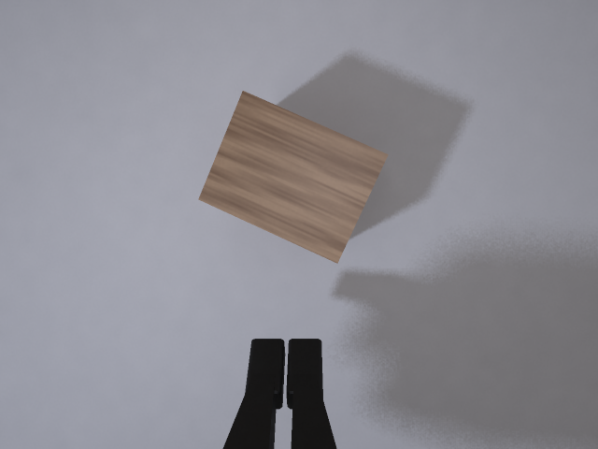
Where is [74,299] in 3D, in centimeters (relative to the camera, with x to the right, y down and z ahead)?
(-7.7, 2.6, 14.8)

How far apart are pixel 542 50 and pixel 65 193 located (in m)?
0.155

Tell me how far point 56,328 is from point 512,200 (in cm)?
15.6

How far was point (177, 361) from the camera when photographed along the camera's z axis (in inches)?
5.74

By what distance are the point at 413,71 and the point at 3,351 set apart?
6.59 inches

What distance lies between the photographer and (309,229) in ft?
0.344

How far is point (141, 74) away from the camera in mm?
137

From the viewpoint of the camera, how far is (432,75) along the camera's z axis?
128 mm

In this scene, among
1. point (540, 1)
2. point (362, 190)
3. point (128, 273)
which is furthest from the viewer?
point (128, 273)

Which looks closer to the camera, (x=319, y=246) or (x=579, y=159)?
(x=319, y=246)

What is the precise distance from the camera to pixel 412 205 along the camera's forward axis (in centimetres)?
13.2

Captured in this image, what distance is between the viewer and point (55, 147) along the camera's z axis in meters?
0.143

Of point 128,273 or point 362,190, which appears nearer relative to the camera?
point 362,190

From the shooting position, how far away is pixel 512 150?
128 millimetres

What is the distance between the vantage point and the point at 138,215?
142 mm

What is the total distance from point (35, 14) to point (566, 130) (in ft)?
0.554

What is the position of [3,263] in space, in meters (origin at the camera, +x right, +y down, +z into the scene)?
(-0.102, 0.013, 0.149)
